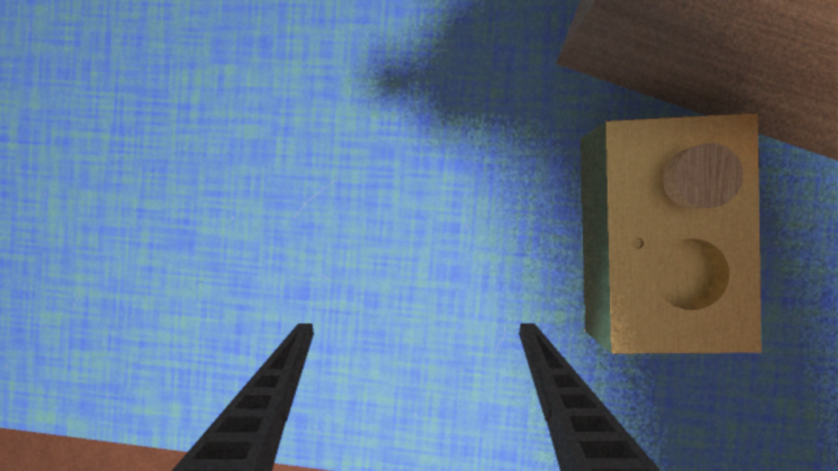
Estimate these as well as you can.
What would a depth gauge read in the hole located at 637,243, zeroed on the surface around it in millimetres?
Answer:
4
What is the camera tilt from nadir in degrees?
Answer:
5
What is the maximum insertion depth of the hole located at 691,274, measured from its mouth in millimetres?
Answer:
15
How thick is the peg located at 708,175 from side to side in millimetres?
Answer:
36
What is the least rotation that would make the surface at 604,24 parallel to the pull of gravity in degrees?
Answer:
0
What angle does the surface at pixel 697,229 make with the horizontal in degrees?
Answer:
0
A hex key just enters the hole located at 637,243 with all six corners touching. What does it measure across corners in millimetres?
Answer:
7
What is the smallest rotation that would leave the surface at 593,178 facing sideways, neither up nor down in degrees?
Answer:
0
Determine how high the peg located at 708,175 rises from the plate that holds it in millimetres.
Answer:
14
